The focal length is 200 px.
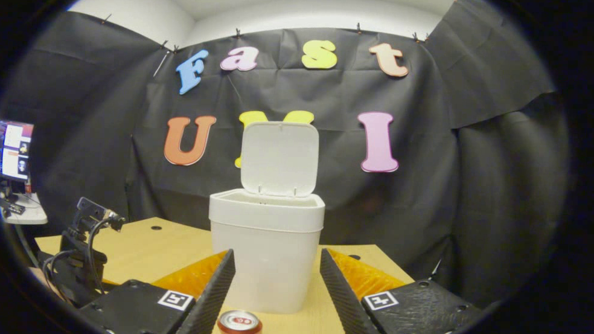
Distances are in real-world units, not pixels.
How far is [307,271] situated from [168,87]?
4.413 ft

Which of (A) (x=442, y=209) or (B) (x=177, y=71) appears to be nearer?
(A) (x=442, y=209)

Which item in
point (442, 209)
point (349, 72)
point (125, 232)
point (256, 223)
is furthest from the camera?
point (349, 72)

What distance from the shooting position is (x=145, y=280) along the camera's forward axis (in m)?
0.297

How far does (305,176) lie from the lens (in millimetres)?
463

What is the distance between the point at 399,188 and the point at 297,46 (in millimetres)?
1007

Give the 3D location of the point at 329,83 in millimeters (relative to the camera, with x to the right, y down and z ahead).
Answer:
(170, -465, 861)

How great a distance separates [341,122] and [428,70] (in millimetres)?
658

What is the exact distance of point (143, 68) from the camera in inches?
31.95

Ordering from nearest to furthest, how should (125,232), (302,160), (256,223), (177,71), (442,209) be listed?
1. (256,223)
2. (302,160)
3. (125,232)
4. (442,209)
5. (177,71)

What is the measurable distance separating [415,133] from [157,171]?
1338 millimetres

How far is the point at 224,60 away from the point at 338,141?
34.51 inches

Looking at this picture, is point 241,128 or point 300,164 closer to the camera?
point 300,164

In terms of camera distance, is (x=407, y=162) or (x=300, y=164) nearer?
(x=300, y=164)

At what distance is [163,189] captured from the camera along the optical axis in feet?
2.811

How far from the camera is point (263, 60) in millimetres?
925

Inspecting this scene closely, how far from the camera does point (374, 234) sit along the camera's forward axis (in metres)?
0.753

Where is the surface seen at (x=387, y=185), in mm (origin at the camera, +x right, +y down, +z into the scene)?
(386, 89, 754)

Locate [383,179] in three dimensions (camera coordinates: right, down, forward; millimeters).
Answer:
(369, 60, 758)

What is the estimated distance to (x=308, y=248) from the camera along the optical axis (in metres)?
0.284

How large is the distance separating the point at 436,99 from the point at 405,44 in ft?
1.468

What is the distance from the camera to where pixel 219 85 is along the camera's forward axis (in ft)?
3.039

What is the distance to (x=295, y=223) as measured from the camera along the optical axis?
0.916ft
